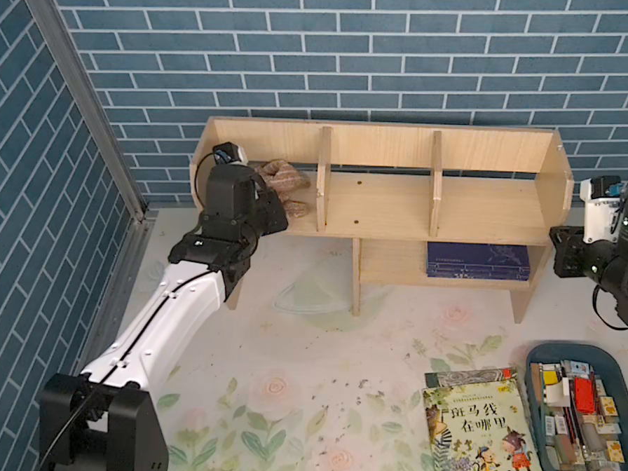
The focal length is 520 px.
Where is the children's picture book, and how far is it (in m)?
(487, 455), 0.853 m
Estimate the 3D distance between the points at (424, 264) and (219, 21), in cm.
57.2
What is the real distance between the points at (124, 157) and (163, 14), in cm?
36.5
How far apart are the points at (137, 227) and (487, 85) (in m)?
0.868
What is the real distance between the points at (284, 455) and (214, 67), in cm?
72.5
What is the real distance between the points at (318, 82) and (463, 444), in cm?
72.1
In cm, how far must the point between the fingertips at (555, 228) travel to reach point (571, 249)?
10.7
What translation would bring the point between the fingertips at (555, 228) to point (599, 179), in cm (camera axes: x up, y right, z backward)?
6.3, 1.7, 11.8
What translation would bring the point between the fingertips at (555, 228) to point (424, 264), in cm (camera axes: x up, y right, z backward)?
-6.1, -19.3, -13.3
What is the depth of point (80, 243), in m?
1.029
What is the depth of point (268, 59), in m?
0.983
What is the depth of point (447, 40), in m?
0.951
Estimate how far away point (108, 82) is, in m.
1.012
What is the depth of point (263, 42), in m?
0.951
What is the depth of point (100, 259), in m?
1.115
